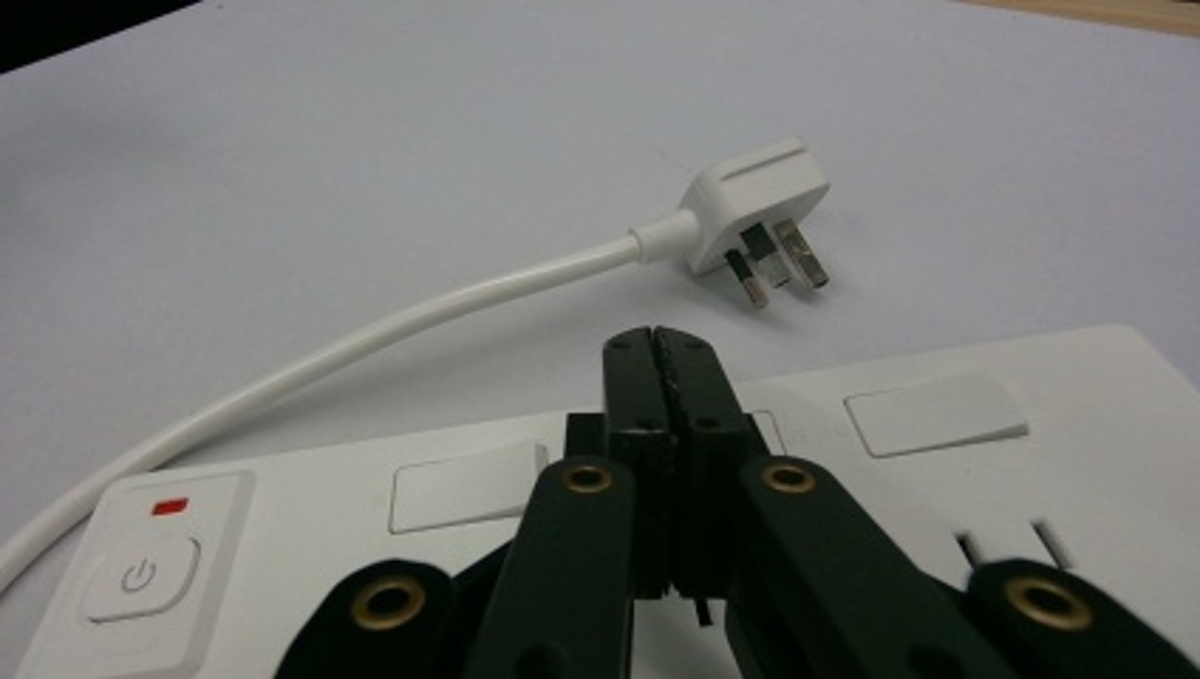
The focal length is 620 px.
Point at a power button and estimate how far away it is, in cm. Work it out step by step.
Position in the image: (140, 584)
Edge pixels: (85, 592), (192, 569)
Span in pixels = √((192 − 85)² + (592 − 569)²) = 109 px
Real span ≈ 1.9 cm
Depth = focal length × real span ÷ span in pixels = 620 × 1.9 ÷ 109 = 10.8 cm
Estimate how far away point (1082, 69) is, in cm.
23.5
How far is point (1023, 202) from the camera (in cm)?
18.8
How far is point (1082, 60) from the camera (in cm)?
24.0
